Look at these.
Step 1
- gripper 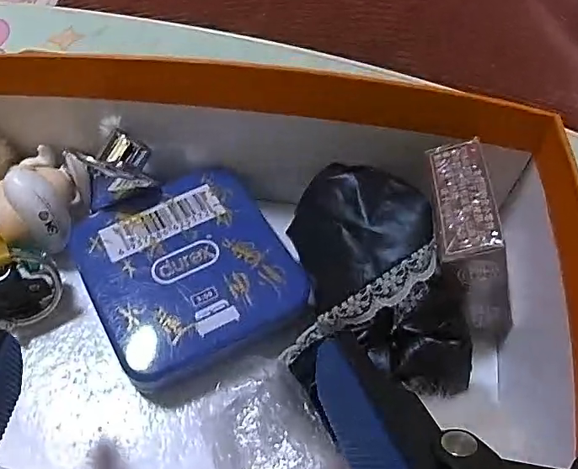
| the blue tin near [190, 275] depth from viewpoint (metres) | 0.160 |
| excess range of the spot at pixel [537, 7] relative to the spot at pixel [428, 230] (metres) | 0.098 |
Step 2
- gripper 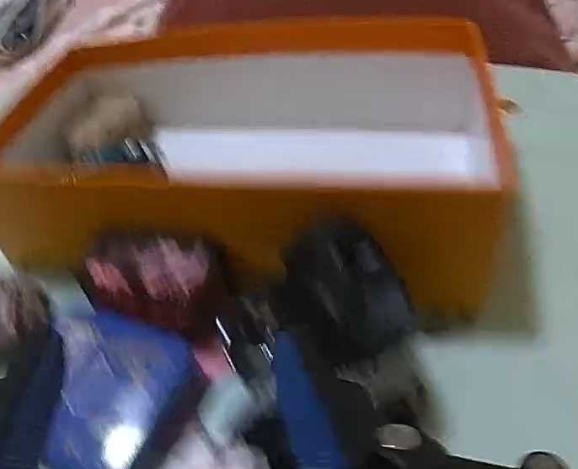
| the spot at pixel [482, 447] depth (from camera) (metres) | 0.159 |
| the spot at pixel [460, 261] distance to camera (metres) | 0.171 |
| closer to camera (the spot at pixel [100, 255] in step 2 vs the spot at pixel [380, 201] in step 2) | spot at pixel [380, 201] in step 2 |
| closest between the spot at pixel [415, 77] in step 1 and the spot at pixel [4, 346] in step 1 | spot at pixel [4, 346] in step 1 |
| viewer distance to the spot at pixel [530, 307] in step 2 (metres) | 0.194 |
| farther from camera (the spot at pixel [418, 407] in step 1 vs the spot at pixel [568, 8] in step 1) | spot at pixel [568, 8] in step 1 |
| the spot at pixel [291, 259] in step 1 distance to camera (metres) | 0.166 |
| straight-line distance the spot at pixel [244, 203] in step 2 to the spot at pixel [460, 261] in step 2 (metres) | 0.076 |
